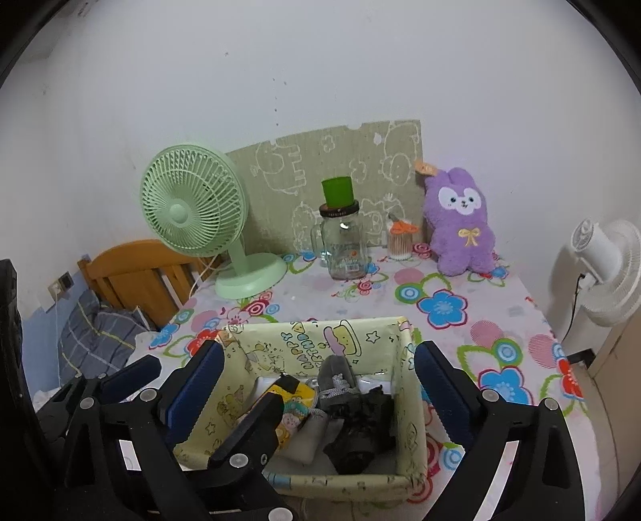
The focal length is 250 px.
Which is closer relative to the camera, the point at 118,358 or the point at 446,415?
the point at 446,415

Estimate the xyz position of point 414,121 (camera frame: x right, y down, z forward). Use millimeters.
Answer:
(196, -313, 408)

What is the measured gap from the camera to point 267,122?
460mm

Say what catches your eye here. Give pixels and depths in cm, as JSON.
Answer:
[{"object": "purple plush", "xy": [460, 225], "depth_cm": 38.3}, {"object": "yellow fabric box", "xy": [404, 401], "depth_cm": 16.3}, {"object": "grey pouch", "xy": [336, 377], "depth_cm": 20.5}]

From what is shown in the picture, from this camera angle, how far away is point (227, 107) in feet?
1.465

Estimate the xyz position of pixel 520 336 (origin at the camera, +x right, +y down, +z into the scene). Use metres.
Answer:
(0.284, 0.087, 0.253)

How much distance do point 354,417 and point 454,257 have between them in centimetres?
32.5

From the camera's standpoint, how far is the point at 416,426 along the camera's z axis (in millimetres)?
127

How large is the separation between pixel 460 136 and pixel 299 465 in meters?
0.613

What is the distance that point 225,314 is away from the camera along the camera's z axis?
0.448 meters

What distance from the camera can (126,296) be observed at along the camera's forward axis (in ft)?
2.779

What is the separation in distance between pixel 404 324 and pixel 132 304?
110.7 centimetres

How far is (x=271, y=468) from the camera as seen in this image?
19.1cm

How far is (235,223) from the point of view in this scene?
39.2 centimetres

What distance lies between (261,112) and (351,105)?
0.196m

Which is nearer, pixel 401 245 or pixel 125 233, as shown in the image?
pixel 401 245

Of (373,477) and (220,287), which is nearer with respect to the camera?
(373,477)

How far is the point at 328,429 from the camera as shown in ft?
0.704
